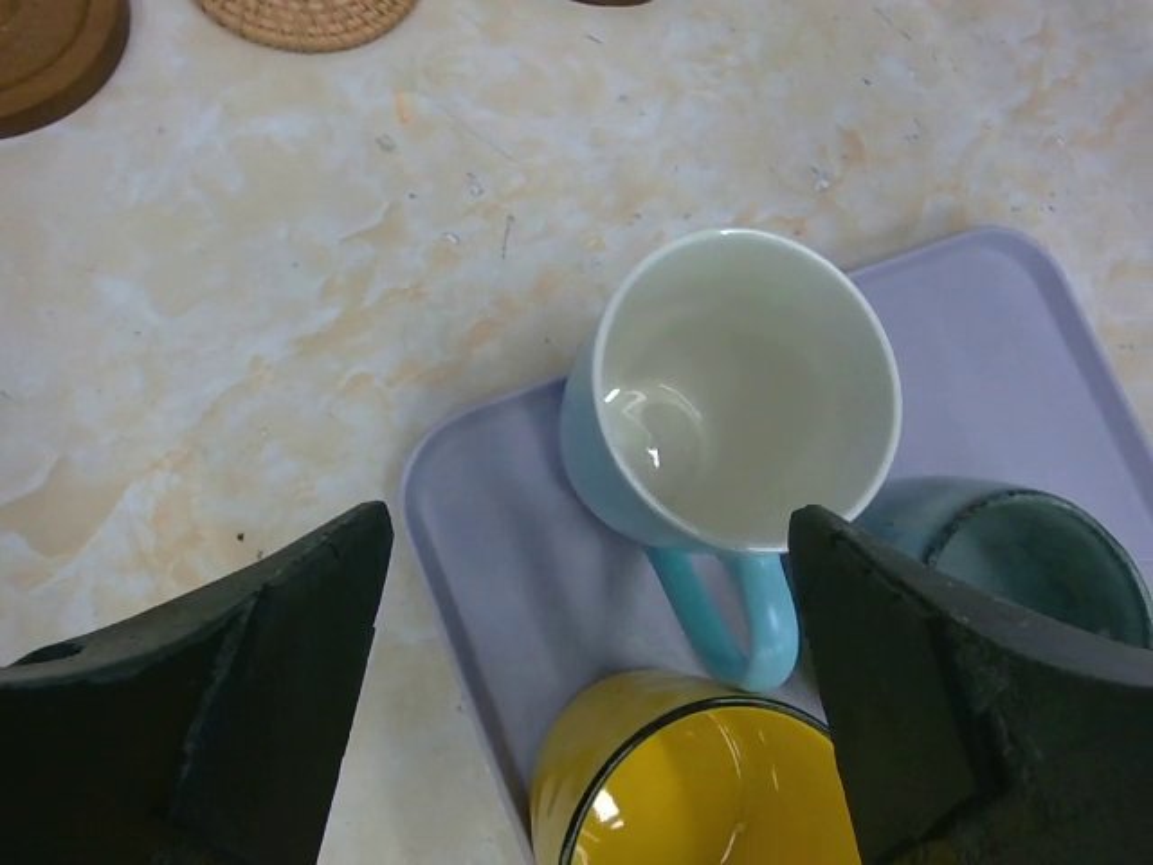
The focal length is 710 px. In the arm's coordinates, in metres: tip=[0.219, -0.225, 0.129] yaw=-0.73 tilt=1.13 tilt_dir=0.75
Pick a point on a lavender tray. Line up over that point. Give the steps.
Lavender tray: at (489, 541)
Where the gripper would land: (539, 563)
Offset right in the image ≈ -0.018 m
Offset up in the image ≈ 0.008 m
Image right, in the arm's axes = (cos(yaw), sin(yaw)) = (cos(-0.73), sin(-0.73)) = (0.745, -0.667)
Image up, in the arm's axes = (-sin(yaw), cos(yaw)) = (0.667, 0.745)
Move = offset right * image right + offset up * image up = -0.018 * (0.745, -0.667) + 0.008 * (0.667, 0.745) = (-0.008, 0.018) m
Goal = tip + move = (0.219, -0.225) + (-0.008, 0.018) = (0.211, -0.207) m
Length of the move = sqrt((-0.008)^2 + 0.018^2) = 0.01970 m
Lined up before the move (within 0.02 m)? 0.01970 < 0.02, so yes
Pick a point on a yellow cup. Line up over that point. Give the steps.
Yellow cup: at (703, 775)
Where the gripper would land: (539, 563)
Offset right in the image ≈ 0.058 m
Offset up in the image ≈ -0.072 m
Image right, in the arm's axes = (cos(yaw), sin(yaw)) = (cos(-0.73), sin(-0.73)) = (0.745, -0.667)
Image up, in the arm's axes = (-sin(yaw), cos(yaw)) = (0.667, 0.745)
Move = offset right * image right + offset up * image up = 0.058 * (0.745, -0.667) + (-0.072) * (0.667, 0.745) = (-0.005, -0.092) m
Goal = tip + move = (0.219, -0.225) + (-0.005, -0.092) = (0.214, -0.317) m
Length of the move = sqrt((-0.005)^2 + (-0.092)^2) = 0.092 m
Lined up before the move (within 0.02 m)? 0.092 >= 0.02, so no
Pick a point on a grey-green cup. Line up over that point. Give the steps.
Grey-green cup: at (1027, 561)
Where the gripper would land: (539, 563)
Offset right in the image ≈ 0.160 m
Offset up in the image ≈ -0.002 m
Image right, in the arm's axes = (cos(yaw), sin(yaw)) = (cos(-0.73), sin(-0.73)) = (0.745, -0.667)
Image up, in the arm's axes = (-sin(yaw), cos(yaw)) = (0.667, 0.745)
Move = offset right * image right + offset up * image up = 0.160 * (0.745, -0.667) + (-0.002) * (0.667, 0.745) = (0.118, -0.108) m
Goal = tip + move = (0.219, -0.225) + (0.118, -0.108) = (0.337, -0.333) m
Length of the move = sqrt(0.118^2 + (-0.108)^2) = 0.160 m
Lined up before the move (within 0.02 m)? 0.160 >= 0.02, so no
